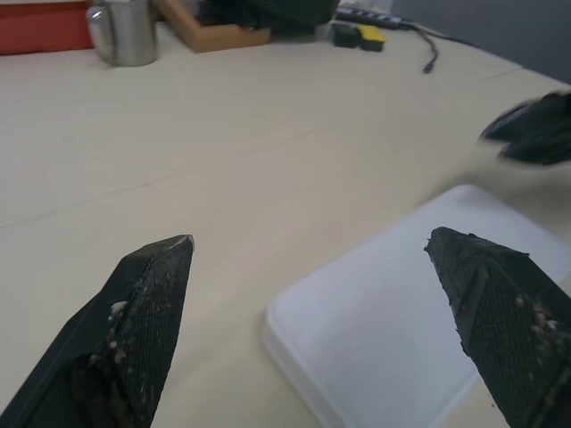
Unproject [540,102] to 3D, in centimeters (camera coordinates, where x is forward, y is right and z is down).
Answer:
(22.9, 16.8, -7.5)

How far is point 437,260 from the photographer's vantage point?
4.02 inches

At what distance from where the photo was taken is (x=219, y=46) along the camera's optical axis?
486 millimetres

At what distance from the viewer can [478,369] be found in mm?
80

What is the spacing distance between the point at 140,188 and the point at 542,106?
11.43 inches

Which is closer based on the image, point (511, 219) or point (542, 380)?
point (542, 380)

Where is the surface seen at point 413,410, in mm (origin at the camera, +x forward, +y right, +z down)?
(156, 57, 87)

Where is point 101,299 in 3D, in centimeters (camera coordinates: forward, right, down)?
(6.5, -3.4, 1.5)

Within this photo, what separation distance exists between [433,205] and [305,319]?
0.508 ft

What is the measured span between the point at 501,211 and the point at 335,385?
0.680 feet

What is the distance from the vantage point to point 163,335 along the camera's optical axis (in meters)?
0.08

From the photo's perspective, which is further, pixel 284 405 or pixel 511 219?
pixel 511 219

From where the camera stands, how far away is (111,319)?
0.197 feet

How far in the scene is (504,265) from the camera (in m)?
0.07

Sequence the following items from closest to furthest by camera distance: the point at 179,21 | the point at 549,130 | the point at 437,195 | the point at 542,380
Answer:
the point at 542,380 → the point at 549,130 → the point at 437,195 → the point at 179,21

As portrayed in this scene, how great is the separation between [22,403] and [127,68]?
17.83 inches

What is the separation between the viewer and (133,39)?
1.321ft

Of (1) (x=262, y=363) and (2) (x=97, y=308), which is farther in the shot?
(1) (x=262, y=363)

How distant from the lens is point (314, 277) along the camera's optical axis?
0.663 ft

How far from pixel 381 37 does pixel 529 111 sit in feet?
1.31

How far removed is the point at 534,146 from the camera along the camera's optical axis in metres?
0.23

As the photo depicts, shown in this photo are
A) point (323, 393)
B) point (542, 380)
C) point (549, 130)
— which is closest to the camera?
point (542, 380)

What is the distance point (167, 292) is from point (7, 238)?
21.5 centimetres
